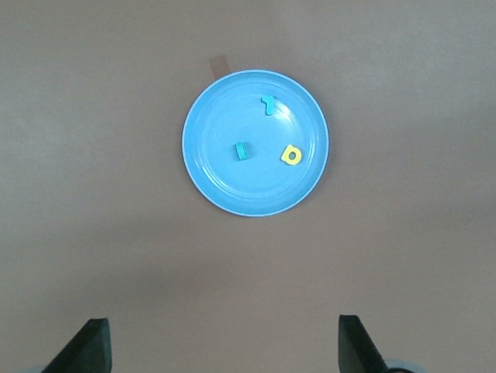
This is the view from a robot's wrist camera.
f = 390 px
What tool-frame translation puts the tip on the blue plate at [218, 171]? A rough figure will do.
I'd say 4 cm left, 4 cm up and 39 cm forward.
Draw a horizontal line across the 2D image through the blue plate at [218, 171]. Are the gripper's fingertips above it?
No.
